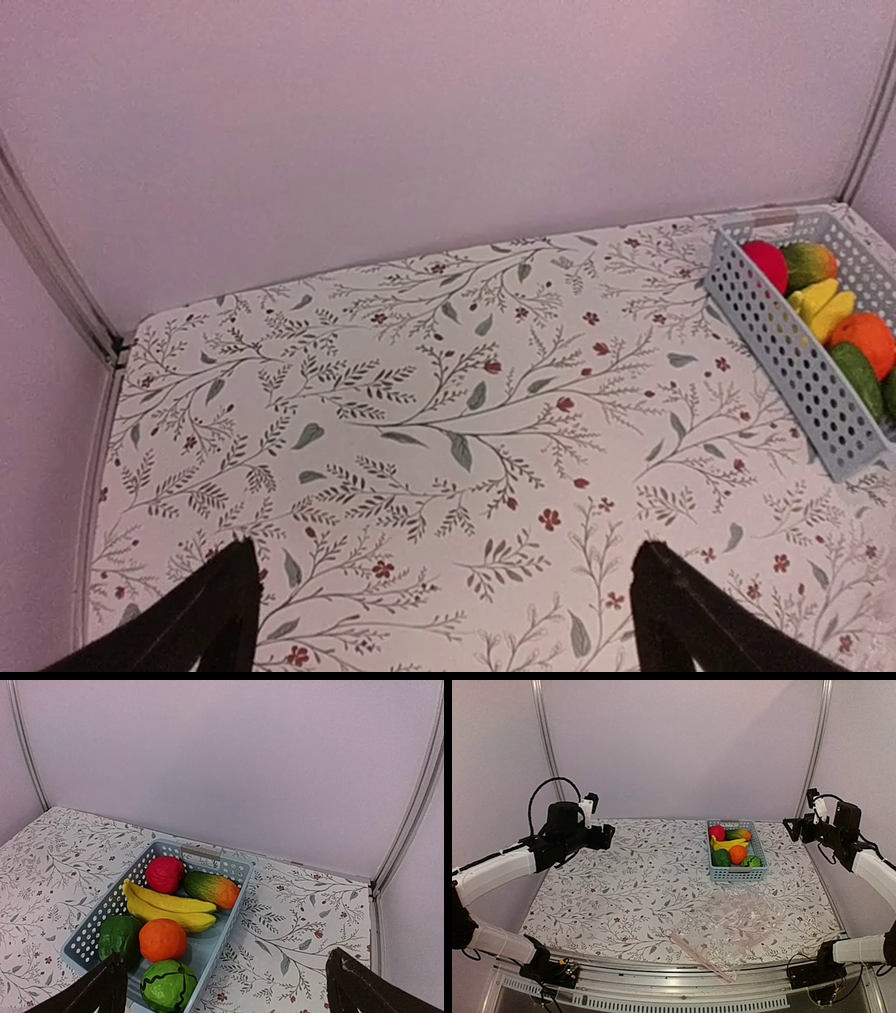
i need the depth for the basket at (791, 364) Roughly 361 mm
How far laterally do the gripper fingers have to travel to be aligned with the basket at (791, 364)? 320 mm to the right
